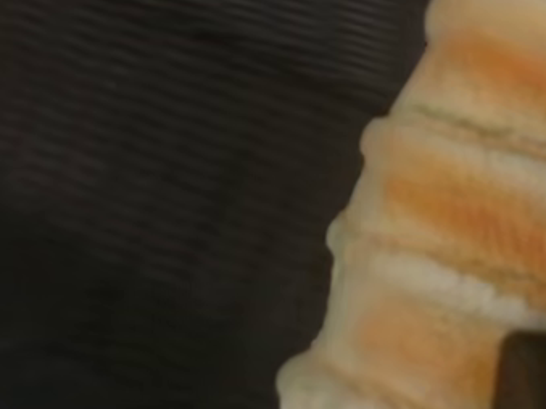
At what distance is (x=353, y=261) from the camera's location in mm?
126

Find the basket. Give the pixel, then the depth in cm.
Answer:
(58,140), 35.4 cm

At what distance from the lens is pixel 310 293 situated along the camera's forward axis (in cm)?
32.4

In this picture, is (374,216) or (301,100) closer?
(374,216)

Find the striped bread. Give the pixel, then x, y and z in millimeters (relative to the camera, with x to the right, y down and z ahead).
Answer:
(541, 185), at (31, -2, 117)

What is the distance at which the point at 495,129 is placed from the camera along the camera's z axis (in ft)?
0.39

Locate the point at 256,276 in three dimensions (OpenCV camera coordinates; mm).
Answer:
(-5, 24, 328)

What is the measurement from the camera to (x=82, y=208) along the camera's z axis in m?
0.35

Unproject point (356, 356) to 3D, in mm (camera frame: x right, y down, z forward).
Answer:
(10, 19, 125)

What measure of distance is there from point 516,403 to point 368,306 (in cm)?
2.1

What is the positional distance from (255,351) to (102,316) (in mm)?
55

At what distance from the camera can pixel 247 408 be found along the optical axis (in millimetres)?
320

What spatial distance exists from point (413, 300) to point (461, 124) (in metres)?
0.02

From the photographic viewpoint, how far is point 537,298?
4.64 inches

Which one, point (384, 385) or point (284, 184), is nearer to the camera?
point (384, 385)

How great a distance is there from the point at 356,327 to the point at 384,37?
215 mm

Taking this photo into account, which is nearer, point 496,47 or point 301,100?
point 496,47

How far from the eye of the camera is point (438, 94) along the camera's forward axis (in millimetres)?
124

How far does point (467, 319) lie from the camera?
120 millimetres
